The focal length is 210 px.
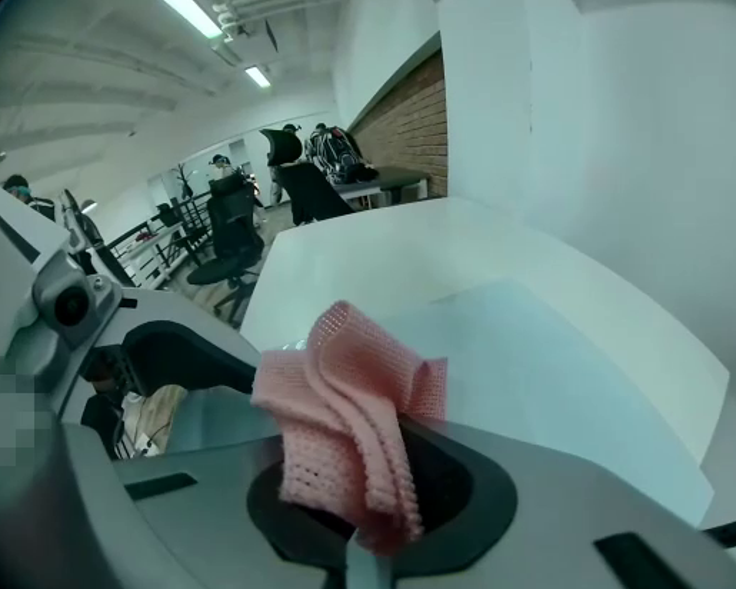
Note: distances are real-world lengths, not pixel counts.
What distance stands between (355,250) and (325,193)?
842mm

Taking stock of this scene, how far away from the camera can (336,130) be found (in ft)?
4.51

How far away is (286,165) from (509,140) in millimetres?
944

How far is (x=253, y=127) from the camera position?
4.21 metres

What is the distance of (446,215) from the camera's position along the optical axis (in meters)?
0.54

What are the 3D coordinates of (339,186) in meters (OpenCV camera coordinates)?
(-0.199, -0.714, 1.361)

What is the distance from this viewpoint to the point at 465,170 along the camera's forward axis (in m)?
0.62

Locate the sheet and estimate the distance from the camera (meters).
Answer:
[585, 368], 0.143 meters

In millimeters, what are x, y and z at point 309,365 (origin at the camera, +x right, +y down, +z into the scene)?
(-28, 33, 97)

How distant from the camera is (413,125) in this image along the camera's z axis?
128.3 cm

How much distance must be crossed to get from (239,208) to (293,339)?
174.3 centimetres

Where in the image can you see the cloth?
(349, 419)

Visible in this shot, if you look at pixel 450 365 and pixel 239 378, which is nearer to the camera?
pixel 239 378

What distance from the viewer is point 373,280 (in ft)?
1.08

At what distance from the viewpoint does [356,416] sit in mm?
82

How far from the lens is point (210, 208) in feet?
5.39

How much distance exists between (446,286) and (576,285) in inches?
8.21

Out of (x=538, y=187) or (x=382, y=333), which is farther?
(x=538, y=187)

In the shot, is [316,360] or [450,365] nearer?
[316,360]
